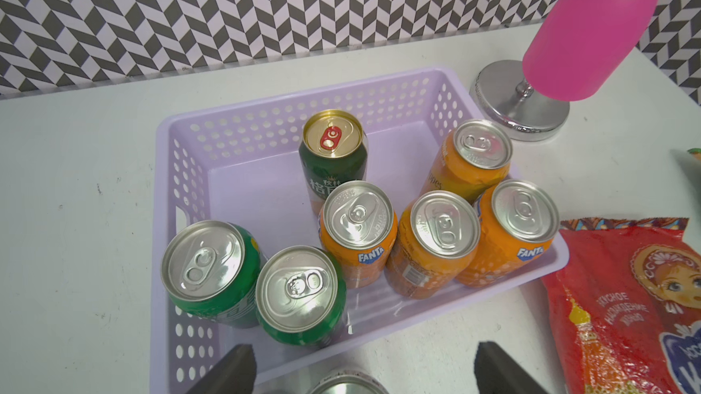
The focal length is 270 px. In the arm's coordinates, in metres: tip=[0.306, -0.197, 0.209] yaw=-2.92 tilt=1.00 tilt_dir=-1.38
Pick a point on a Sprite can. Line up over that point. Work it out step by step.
Sprite can: pixel (210, 264)
Where the gripper would land: (341, 356)
Gap right in the picture ≈ -0.091 m
Gap up in the picture ≈ 0.051 m
Picture right, in the arm's axes = (cos(yaw), sin(yaw)) = (cos(-2.92), sin(-2.92)) = (-0.976, -0.220)
Picture up, in the arm's axes = (-sin(yaw), cos(yaw)) = (0.220, -0.976)
Move = gap right × picture right + gap up × picture up = -0.091 × (-0.976, -0.220) + 0.051 × (0.220, -0.976) = (0.100, -0.030) m
Target = tip + move = (0.306, -0.197) + (0.100, -0.030) = (0.406, -0.227) m
Distance to move = √(0.100² + (-0.030)²) = 0.104 m
Lined up before moving (within 0.02 m)? 0.104 ≥ 0.02, so no
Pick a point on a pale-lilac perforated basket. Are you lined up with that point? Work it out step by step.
Pale-lilac perforated basket: pixel (229, 173)
Where the gripper would land: (341, 356)
Gap right in the picture ≈ -0.146 m
Gap up in the picture ≈ 0.195 m
Picture right, in the arm's axes = (cos(yaw), sin(yaw)) = (cos(-2.92), sin(-2.92)) = (-0.976, -0.220)
Picture up, in the arm's axes = (-sin(yaw), cos(yaw)) = (0.220, -0.976)
Move = gap right × picture right + gap up × picture up = -0.146 × (-0.976, -0.220) + 0.195 × (0.220, -0.976) = (0.185, -0.158) m
Target = tip + move = (0.306, -0.197) + (0.185, -0.158) = (0.491, -0.355) m
Distance to move = √(0.185² + (-0.158)²) = 0.243 m
Lined up (within 0.02 m)? 0.243 ≥ 0.02, so no
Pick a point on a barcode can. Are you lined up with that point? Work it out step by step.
Barcode can: pixel (434, 248)
Where the gripper would land: (341, 356)
Gap right in the picture ≈ 0.067 m
Gap up in the picture ≈ 0.065 m
Picture right, in the arm's axes = (cos(yaw), sin(yaw)) = (cos(-2.92), sin(-2.92)) = (-0.976, -0.220)
Picture up, in the arm's axes = (-sin(yaw), cos(yaw)) = (0.220, -0.976)
Move = gap right × picture right + gap up × picture up = 0.067 × (-0.976, -0.220) + 0.065 × (0.220, -0.976) = (-0.051, -0.078) m
Target = tip + move = (0.306, -0.197) + (-0.051, -0.078) = (0.255, -0.275) m
Distance to move = √((-0.051)² + (-0.078)²) = 0.093 m
Lined up (within 0.02 m)? 0.093 ≥ 0.02, so no
